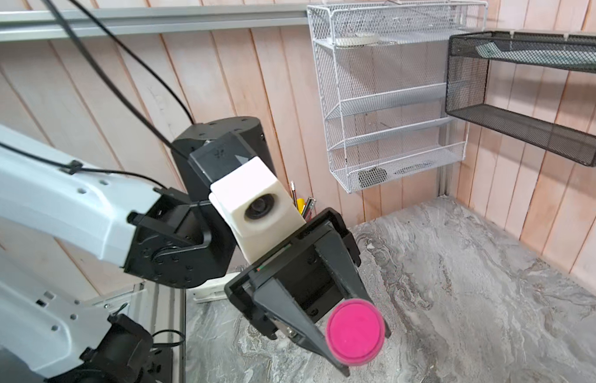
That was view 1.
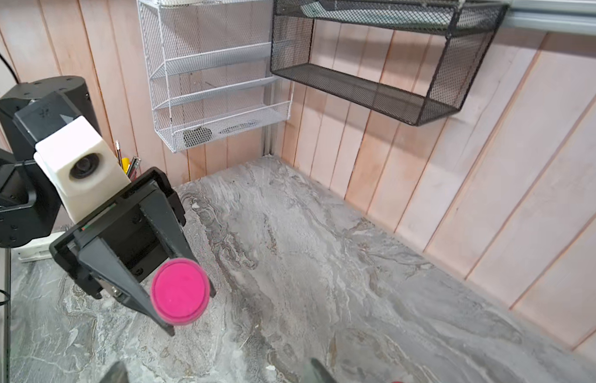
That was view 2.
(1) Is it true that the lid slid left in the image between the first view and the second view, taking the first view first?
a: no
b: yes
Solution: b
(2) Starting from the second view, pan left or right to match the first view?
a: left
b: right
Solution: a
